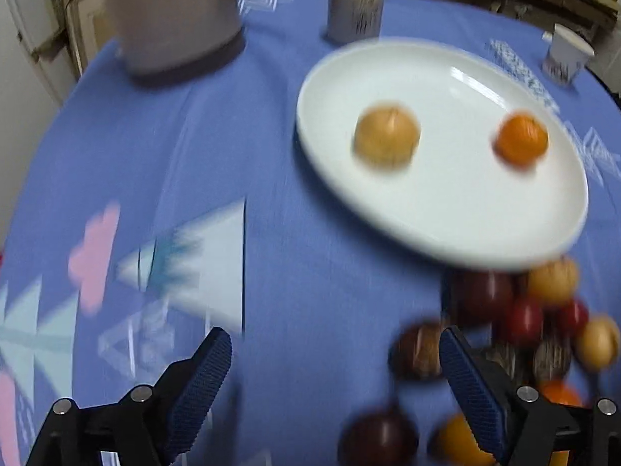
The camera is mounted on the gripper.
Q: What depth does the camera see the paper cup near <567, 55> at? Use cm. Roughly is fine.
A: I'd say 28 cm.
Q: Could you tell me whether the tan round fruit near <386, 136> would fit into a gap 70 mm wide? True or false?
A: true
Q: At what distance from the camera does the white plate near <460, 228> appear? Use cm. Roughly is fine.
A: Looks like 20 cm.
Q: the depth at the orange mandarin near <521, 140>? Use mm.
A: Roughly 203 mm.
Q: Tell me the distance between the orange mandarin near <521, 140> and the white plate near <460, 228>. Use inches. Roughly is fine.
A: Approximately 4 in.
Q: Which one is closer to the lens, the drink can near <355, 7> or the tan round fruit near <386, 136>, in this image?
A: It looks like the tan round fruit is nearer.
